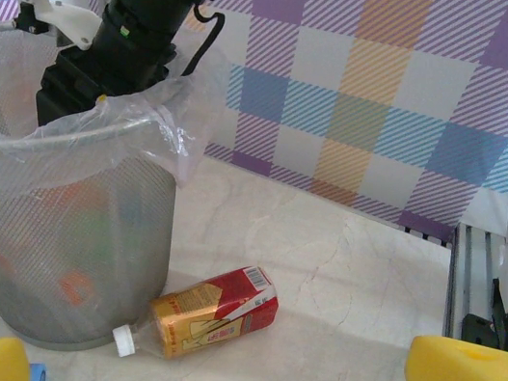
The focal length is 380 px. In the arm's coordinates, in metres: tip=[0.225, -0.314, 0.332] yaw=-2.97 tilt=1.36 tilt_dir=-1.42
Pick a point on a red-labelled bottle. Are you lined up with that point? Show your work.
Red-labelled bottle: pixel (210, 314)
Spot straight below the gripper: below the image
Offset right in the image ≈ 0.015 m
Offset up in the image ≈ 0.198 m
Image right, in the arm's axes = (cos(yaw), sin(yaw)) = (cos(-2.97), sin(-2.97)) = (-0.985, -0.171)
Image up, in the arm's axes = (-sin(yaw), cos(yaw)) = (0.171, -0.985)
Move = offset right × image right + offset up × image up = 0.015 × (-0.985, -0.171) + 0.198 × (0.171, -0.985) = (0.019, -0.198) m
Goal = tip + move = (0.225, -0.314) + (0.019, -0.198) = (0.244, -0.512) m
Length of the move = √(0.019² + (-0.198)²) = 0.199 m
Lined up (within 0.02 m)? 0.199 ≥ 0.02, so no
